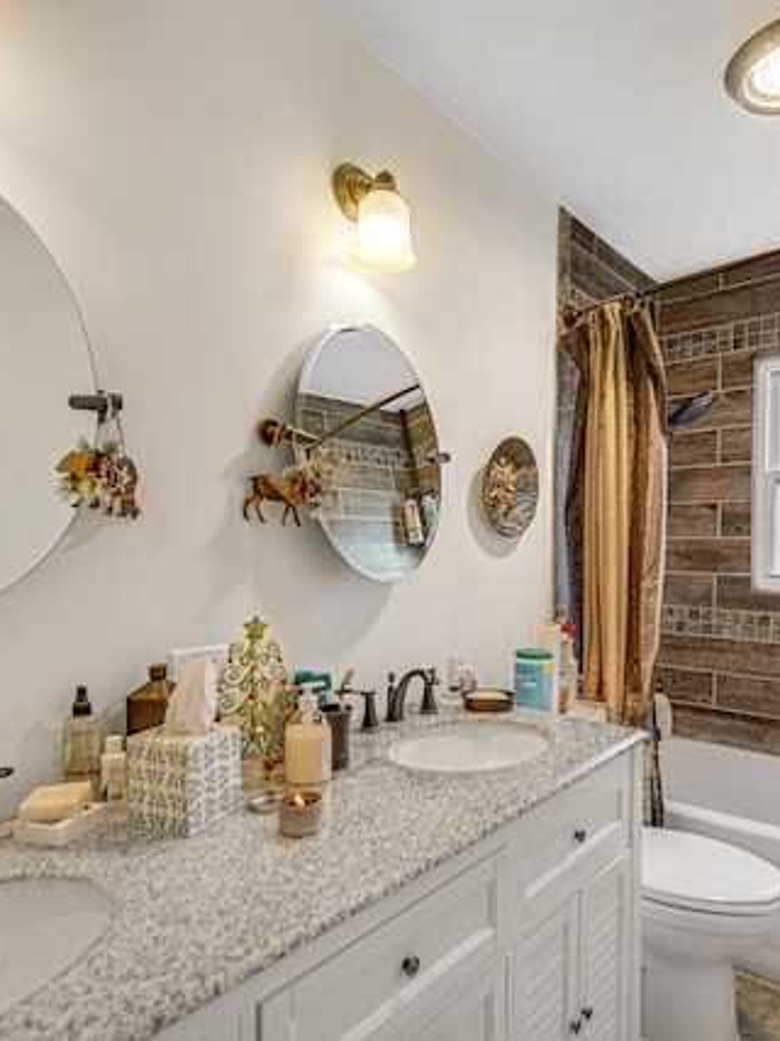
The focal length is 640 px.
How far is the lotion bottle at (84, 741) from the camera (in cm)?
102.1
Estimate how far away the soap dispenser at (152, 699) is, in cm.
108.6
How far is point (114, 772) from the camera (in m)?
1.006
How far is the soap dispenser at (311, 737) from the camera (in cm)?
113.2
